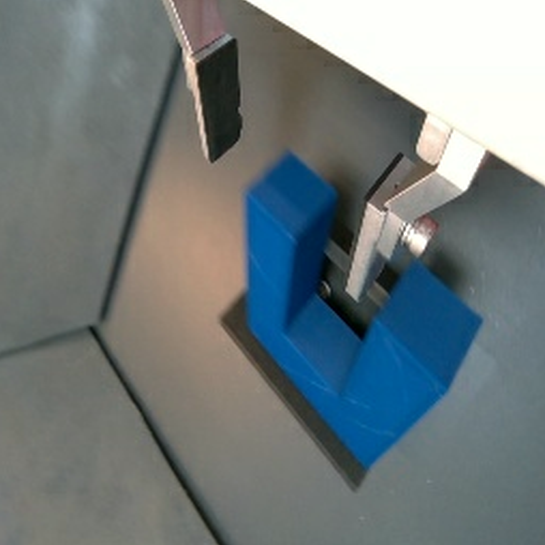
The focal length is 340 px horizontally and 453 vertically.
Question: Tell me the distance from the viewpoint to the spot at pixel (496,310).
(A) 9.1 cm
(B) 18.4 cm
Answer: B

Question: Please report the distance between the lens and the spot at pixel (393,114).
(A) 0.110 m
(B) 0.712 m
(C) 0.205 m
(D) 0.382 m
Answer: C

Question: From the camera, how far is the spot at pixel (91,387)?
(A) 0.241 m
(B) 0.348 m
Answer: B

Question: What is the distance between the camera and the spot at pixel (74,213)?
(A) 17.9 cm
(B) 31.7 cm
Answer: B

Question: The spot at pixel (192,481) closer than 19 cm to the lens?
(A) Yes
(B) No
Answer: B

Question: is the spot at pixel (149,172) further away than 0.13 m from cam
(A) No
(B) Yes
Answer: B

